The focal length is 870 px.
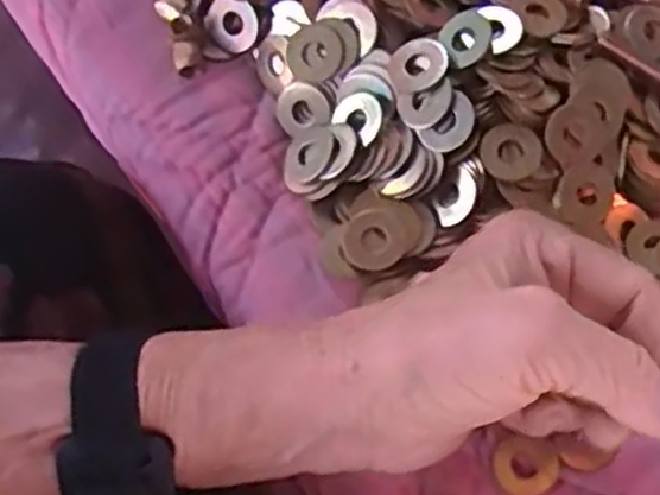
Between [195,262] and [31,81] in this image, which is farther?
[31,81]

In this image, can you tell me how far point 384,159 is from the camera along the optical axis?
1.148ft

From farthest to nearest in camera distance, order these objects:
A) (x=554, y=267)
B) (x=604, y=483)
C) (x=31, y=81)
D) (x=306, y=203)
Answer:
1. (x=31, y=81)
2. (x=306, y=203)
3. (x=604, y=483)
4. (x=554, y=267)

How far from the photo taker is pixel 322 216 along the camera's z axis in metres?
0.359

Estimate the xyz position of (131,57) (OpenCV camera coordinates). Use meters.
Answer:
(-0.087, -0.083, 0.389)

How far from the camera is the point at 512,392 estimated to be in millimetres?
236

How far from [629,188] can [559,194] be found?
0.035 meters

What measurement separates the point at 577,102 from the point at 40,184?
0.218 metres

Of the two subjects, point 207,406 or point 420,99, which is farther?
point 420,99

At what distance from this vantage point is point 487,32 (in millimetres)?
348

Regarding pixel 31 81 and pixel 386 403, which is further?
pixel 31 81

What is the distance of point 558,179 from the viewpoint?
1.131ft

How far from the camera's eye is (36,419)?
0.271 m

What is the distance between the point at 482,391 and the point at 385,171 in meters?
0.134

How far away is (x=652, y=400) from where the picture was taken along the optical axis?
24.0 cm

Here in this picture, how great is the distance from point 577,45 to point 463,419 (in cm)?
18.7

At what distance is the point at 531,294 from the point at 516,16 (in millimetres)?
157

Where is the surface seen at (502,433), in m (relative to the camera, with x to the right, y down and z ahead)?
(0.066, 0.071, 0.330)

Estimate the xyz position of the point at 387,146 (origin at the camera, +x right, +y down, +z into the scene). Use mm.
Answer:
(23, -41, 351)

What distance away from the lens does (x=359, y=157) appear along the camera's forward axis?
0.351 m

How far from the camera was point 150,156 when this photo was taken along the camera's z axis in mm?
373

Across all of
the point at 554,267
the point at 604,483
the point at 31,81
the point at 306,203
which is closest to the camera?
the point at 554,267

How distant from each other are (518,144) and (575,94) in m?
0.030
